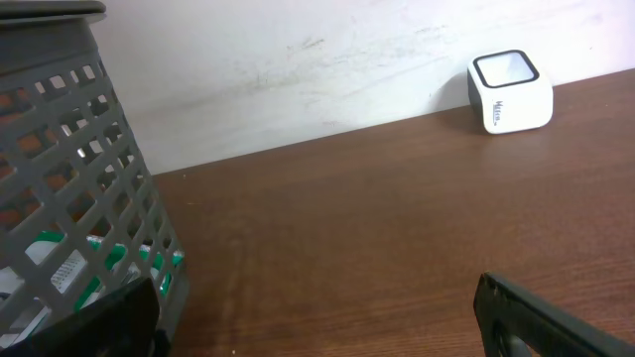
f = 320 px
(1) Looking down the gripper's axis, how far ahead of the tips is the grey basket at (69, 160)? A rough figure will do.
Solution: 12 centimetres
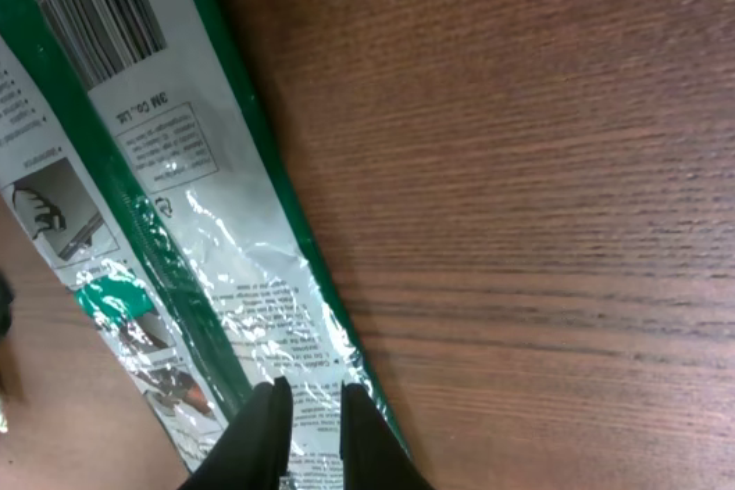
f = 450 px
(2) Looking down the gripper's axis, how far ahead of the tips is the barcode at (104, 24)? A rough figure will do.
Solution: 7 centimetres
